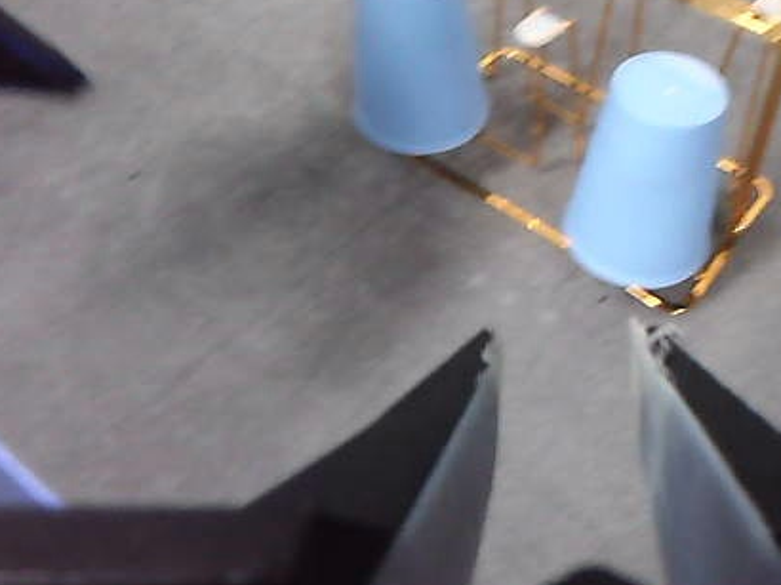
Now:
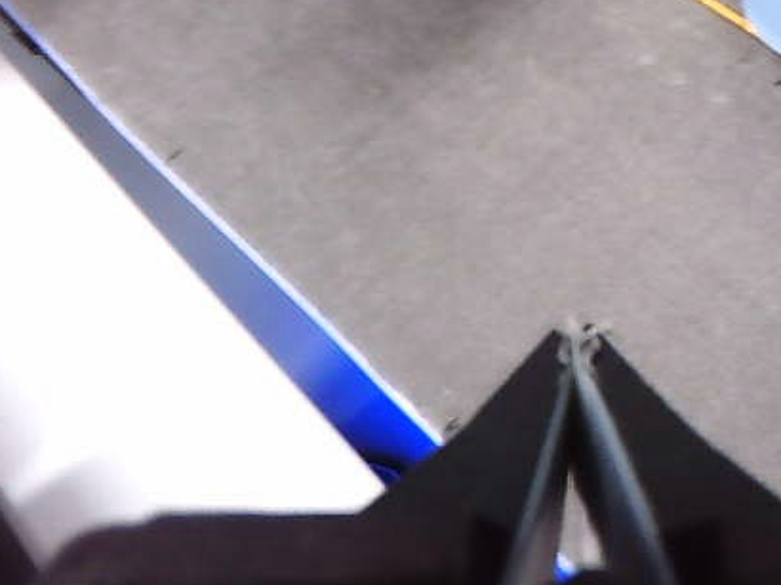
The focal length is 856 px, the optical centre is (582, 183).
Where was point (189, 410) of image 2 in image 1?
out of view
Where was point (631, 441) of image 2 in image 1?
on the gripper
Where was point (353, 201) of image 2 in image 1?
[168, 444]
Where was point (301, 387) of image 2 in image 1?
out of view
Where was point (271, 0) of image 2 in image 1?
[88, 232]
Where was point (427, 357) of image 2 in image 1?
out of view
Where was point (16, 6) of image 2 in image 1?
out of view
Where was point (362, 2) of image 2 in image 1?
[188, 231]
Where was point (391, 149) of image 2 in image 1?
[213, 384]
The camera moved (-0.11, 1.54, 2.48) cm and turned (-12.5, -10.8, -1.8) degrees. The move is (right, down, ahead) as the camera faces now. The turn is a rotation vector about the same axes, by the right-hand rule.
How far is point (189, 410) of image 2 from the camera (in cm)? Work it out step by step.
Same point in image 1: out of view, so can't triangulate
Estimated depth ~ 39.5 cm
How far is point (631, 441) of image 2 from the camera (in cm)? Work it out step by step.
Same point in image 1: it moves with the camera, so can't triangulate
Estimated depth ~ 9.5 cm
